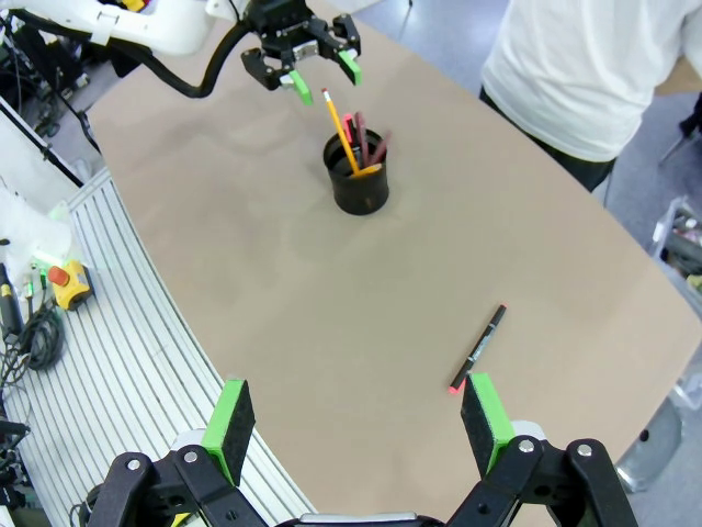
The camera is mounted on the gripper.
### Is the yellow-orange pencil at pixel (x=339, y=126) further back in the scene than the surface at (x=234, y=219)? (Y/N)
N

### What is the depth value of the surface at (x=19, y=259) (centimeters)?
Approximately 66.4 cm

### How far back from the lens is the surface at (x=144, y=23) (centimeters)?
Approximately 44.9 cm

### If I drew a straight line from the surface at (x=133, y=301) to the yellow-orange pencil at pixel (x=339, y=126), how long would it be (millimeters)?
Approximately 538 mm

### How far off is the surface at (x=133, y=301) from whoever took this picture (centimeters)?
Approximately 71.9 cm

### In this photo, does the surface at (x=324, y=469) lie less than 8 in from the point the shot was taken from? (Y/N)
N

